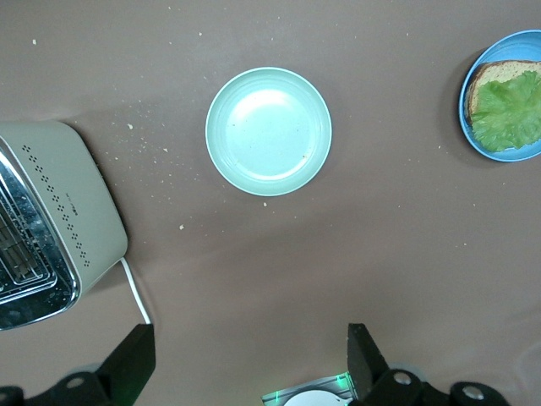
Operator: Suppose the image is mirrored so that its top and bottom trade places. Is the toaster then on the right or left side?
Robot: left
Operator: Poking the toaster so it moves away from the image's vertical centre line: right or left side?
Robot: right
